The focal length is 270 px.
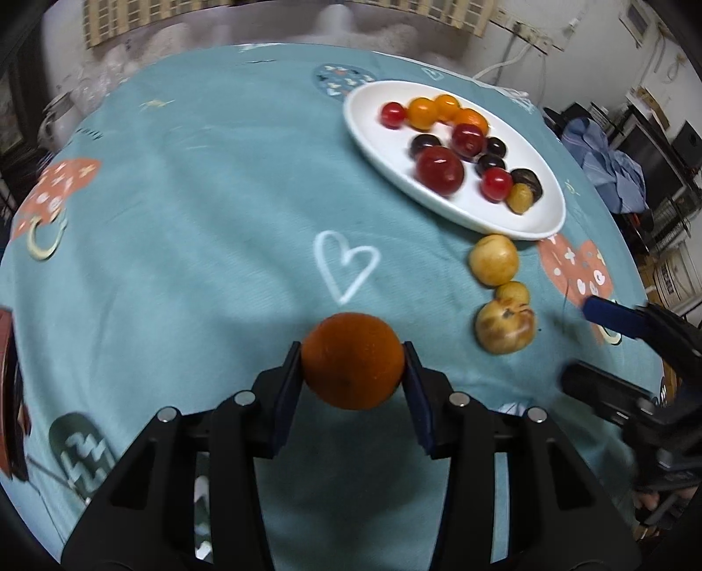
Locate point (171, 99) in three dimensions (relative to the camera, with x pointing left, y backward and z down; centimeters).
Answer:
(23.3, -23.3, -23.3)

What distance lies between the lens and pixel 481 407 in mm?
71

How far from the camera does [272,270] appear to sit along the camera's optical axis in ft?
0.526

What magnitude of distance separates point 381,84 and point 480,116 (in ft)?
0.400

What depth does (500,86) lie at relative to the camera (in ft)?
2.640

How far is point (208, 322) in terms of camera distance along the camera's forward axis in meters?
0.139

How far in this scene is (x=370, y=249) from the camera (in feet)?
0.594

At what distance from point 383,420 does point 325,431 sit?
0.032 meters

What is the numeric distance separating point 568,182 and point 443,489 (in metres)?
0.442

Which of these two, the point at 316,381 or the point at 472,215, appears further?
the point at 472,215

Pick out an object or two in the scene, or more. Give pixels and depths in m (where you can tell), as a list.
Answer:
- bench [198, 198]: 0.174 m
- white oval ceramic plate [364, 128]
- big dark-red plum-like fruit [440, 170]: 0.182 m

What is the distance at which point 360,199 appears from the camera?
0.200 m

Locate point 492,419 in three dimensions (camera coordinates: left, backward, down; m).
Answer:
(-0.042, -0.065, 0.042)

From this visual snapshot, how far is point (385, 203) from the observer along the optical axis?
20.1cm

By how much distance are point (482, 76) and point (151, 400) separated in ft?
4.159

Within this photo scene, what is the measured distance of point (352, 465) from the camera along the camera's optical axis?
4.65 inches

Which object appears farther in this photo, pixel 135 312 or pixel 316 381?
pixel 135 312

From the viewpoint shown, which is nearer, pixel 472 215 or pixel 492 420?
pixel 492 420
